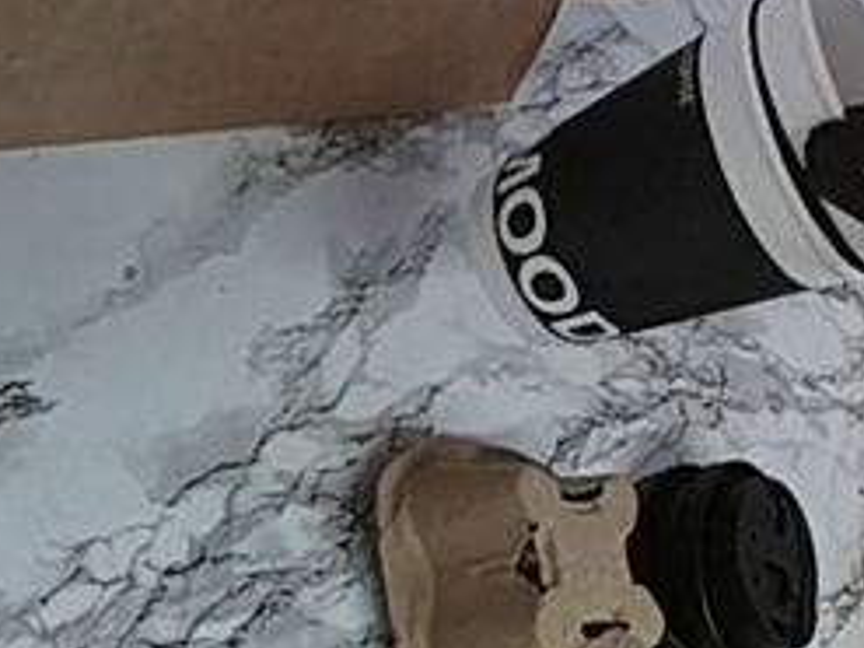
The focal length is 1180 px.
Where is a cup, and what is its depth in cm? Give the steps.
Position in the image: (666, 204)
Opposite edges: (633, 79), (777, 294)
Apparent span = sqrt((777 - 633)^2 + (294 - 79)^2) = 259 px
Real span: about 7.2 cm
Depth = focal length * real span / apparent span = 1180 * 7.2 / 259 = 32.8 cm
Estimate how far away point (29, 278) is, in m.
0.358
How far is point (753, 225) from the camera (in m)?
0.295
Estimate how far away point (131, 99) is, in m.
0.382
